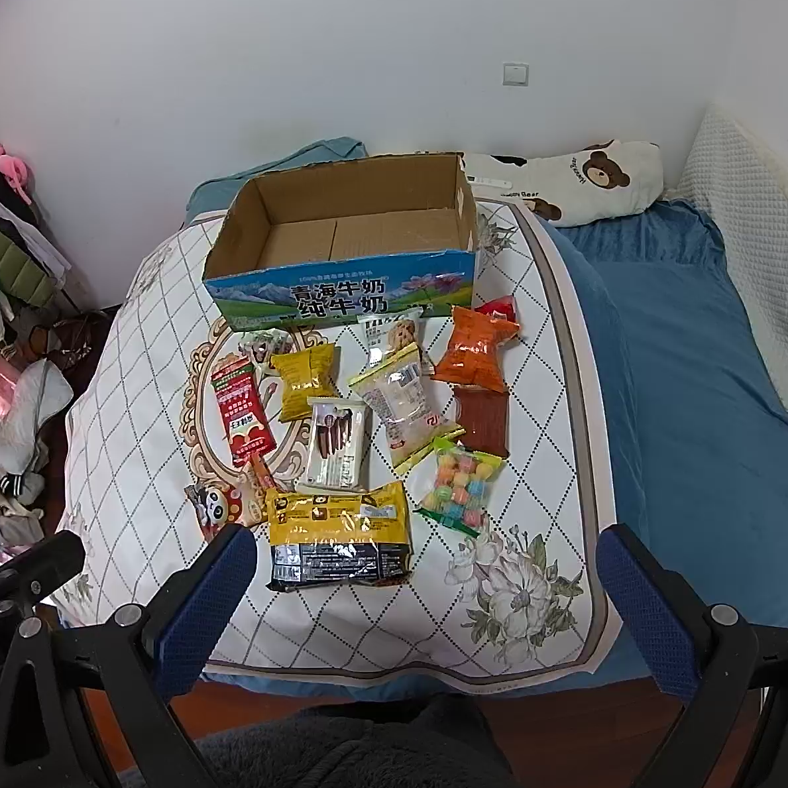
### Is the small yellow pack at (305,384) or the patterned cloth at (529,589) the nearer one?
The patterned cloth

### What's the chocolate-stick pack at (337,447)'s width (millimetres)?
62 mm

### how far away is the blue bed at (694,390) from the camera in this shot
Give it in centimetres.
77 cm

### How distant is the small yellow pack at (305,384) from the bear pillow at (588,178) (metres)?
1.08 m

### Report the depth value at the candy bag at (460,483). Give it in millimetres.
388 mm

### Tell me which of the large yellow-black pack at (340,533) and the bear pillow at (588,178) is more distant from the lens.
The bear pillow

